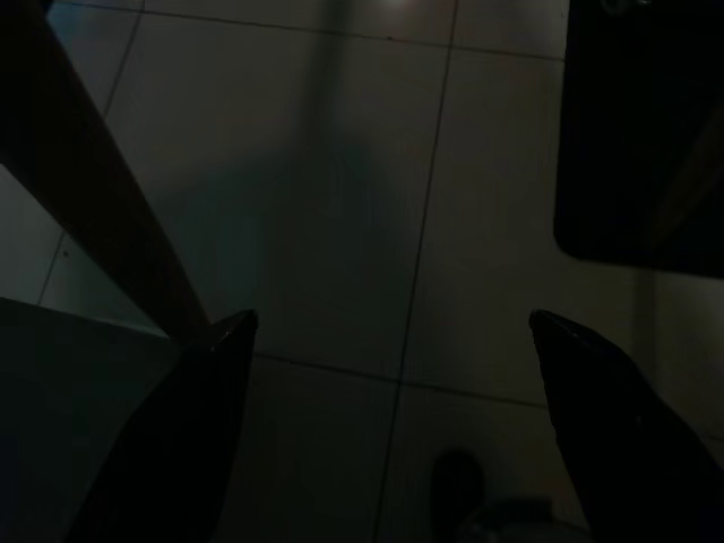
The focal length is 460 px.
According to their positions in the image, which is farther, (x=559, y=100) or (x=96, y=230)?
(x=559, y=100)

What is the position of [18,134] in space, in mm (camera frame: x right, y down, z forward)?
(-153, -60, 204)

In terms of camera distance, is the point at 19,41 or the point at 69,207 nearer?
the point at 19,41

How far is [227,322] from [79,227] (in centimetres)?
21.8

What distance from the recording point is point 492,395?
0.65 meters

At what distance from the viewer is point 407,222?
744 millimetres

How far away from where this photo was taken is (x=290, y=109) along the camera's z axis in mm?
825

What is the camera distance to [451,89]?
81.1 cm

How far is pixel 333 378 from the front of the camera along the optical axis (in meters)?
0.67

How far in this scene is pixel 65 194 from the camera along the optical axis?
0.24 meters

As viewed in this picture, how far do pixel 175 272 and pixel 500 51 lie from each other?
713 millimetres

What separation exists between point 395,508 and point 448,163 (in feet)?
1.74

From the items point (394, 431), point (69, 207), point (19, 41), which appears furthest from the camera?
point (394, 431)

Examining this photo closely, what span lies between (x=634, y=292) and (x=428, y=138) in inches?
15.87

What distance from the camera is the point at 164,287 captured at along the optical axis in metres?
0.37

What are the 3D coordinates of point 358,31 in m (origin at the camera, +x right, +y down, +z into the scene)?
(-0.011, -0.440, 0.854)

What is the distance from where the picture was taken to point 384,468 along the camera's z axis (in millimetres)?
634

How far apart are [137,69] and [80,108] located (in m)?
0.75

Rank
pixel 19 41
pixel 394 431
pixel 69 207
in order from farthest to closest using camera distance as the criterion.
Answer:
pixel 394 431
pixel 69 207
pixel 19 41

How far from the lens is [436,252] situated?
0.72 m

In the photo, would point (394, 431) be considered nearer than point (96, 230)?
No

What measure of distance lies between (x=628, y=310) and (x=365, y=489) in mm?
458

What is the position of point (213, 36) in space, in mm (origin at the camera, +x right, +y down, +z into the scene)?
(-283, -435, 866)
